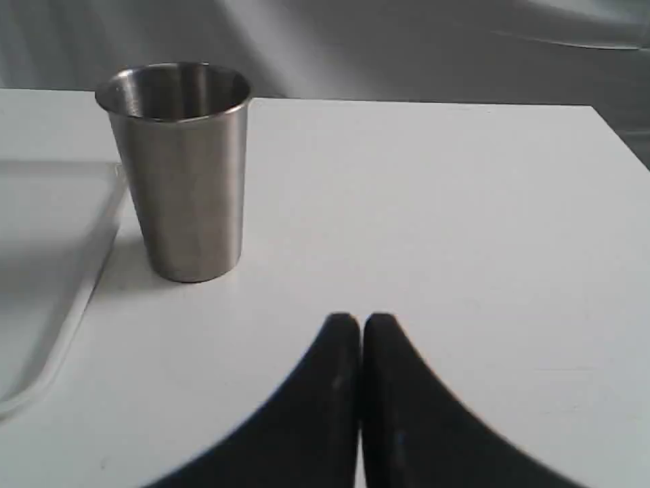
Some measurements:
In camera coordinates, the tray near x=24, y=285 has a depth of 38 cm.
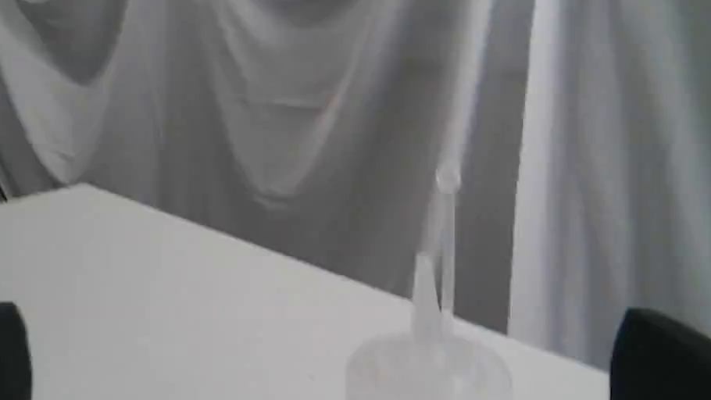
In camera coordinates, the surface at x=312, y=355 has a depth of 60 cm.
